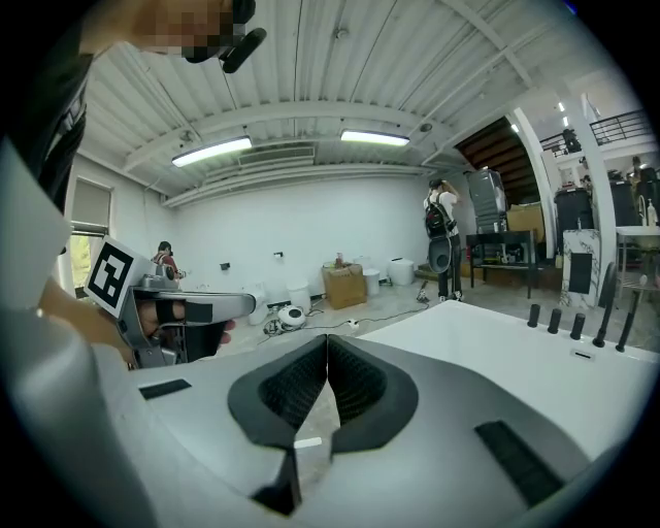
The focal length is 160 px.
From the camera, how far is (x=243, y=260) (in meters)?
2.87

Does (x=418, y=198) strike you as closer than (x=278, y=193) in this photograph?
No

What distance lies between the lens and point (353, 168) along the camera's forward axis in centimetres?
280.8

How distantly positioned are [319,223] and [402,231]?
2.02 m

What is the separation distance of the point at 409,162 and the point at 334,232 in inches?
104.38

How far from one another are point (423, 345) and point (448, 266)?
4.508 feet

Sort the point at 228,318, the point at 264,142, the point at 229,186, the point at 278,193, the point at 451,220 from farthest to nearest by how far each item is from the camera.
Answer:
the point at 278,193 > the point at 229,186 > the point at 264,142 > the point at 451,220 > the point at 228,318

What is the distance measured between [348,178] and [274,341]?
3.39 metres

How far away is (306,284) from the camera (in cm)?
256.3

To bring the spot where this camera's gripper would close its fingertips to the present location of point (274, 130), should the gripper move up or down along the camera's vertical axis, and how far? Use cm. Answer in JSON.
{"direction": "up", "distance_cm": 198.5}

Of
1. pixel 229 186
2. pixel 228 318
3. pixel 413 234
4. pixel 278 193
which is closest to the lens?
pixel 228 318

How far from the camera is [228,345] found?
1.65 m

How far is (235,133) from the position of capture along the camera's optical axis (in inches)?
65.47

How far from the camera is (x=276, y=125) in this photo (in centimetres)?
175.9

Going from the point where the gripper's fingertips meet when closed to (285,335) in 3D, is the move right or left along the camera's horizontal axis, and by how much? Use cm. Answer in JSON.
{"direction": "left", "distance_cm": 58.3}

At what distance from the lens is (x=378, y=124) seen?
2.02 metres

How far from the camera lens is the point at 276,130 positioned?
186.1cm

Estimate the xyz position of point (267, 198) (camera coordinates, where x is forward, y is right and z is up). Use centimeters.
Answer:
(293.0, -129.1, 124.6)

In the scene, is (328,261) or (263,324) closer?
(263,324)

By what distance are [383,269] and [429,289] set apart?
1.15 meters

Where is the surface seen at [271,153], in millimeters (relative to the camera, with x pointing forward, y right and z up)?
(2130, -951, 1715)

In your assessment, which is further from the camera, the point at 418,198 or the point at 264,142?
the point at 418,198

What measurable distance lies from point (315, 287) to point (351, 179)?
2.50 m

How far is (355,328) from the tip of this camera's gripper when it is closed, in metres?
1.85

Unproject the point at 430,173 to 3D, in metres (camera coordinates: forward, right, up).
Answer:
(3.353, 2.611, 2.245)

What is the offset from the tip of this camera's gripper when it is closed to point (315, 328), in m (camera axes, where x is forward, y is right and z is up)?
(1.848, -0.202, -0.865)

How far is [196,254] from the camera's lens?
265.6 cm
